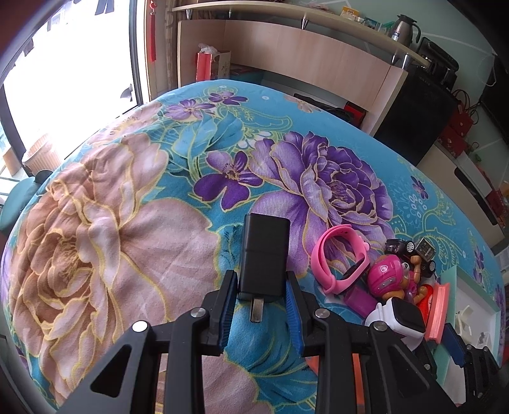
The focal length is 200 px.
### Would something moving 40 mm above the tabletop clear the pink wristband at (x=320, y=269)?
yep

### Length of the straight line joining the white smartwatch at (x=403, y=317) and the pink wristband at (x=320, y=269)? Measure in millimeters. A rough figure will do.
75 mm

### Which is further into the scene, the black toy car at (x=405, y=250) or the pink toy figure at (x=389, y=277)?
the black toy car

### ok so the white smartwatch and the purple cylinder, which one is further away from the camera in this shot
the purple cylinder

